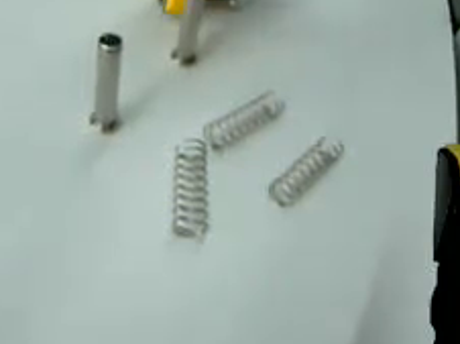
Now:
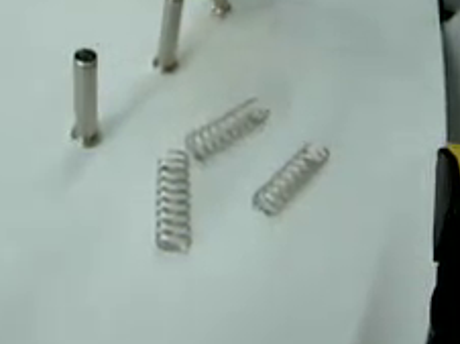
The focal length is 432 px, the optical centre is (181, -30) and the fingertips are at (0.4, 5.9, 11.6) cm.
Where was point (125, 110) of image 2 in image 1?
[142, 99]
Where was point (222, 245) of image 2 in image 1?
[237, 234]
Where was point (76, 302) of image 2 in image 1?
[88, 287]
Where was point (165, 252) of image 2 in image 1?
[180, 239]
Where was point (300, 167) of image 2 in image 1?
[315, 160]
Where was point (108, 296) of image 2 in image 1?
[121, 281]
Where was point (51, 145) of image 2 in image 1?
[68, 132]
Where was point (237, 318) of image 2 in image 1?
[249, 307]
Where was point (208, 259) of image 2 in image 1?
[221, 248]
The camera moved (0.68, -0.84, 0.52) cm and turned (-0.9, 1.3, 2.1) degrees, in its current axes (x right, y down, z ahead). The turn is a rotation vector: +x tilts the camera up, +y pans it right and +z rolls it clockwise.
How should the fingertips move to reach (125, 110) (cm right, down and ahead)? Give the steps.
Match in image 1: (142, 99)
Lens distortion: too large to triangulate
Depth by eye ≈ 24.0 cm
Right of the camera ≈ -3.3 cm
Down from the camera ≈ 8.2 cm
From the fingertips = (right, down, depth) − fingertips = (-3.3, 8.2, 24.0) − (0.4, 5.9, 11.6) = (-3.7, 2.3, 12.4) cm
Between the fingers? no
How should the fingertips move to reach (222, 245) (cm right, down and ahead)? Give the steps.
Match in image 1: (237, 234)
Lens distortion: too large to triangulate
Depth by eye ≈ 16.9 cm
Right of the camera ≈ 1.9 cm
Down from the camera ≈ 12.7 cm
From the fingertips = (right, down, depth) − fingertips = (1.9, 12.7, 16.9) − (0.4, 5.9, 11.6) = (1.5, 6.8, 5.3) cm
Between the fingers? no
